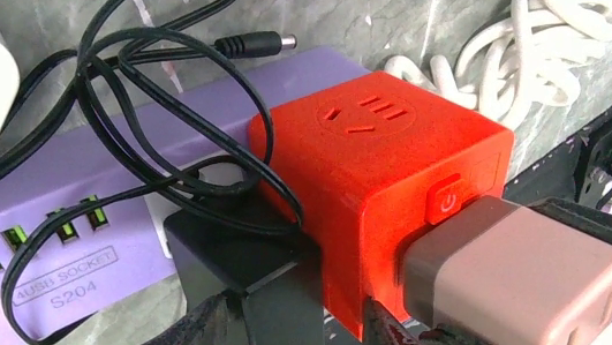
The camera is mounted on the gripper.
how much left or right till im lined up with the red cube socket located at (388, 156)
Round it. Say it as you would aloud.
Three centimetres to the right.
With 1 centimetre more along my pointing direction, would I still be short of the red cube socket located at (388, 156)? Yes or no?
Yes.
